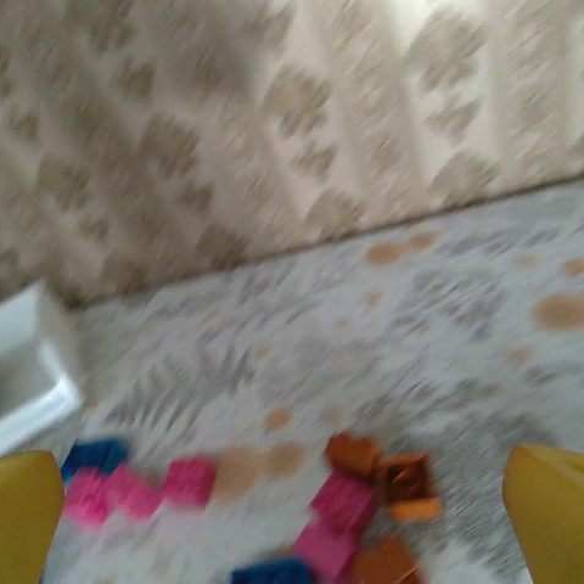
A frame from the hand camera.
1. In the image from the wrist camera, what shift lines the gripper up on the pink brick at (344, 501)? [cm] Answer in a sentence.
The offset is 4.2 cm to the right and 17.1 cm down.
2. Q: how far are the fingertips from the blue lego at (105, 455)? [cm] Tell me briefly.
Around 34.5 cm, I'd say.
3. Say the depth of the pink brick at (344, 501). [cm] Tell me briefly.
Estimated at 29.4 cm.
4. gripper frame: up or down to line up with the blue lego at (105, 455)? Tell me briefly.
Move the gripper down.
